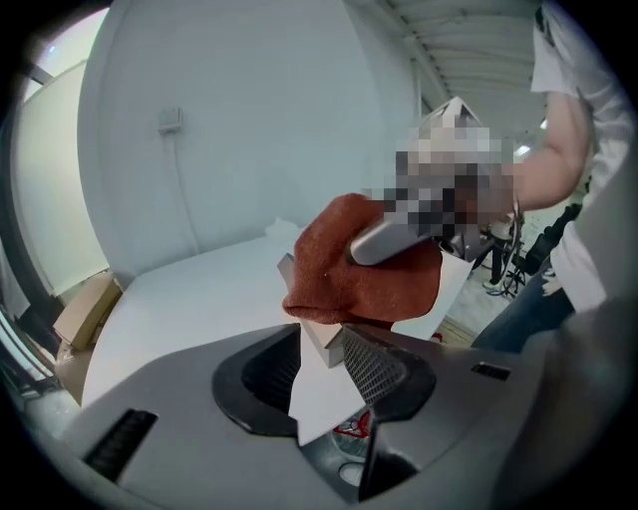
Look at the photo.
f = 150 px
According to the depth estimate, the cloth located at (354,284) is 10.9 centimetres from the camera.
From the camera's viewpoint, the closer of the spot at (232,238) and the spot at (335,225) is the spot at (335,225).
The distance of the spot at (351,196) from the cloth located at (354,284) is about 7.2 centimetres.
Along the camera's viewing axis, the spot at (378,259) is 10.6 centimetres out.
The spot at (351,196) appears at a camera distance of 12.0 centimetres.
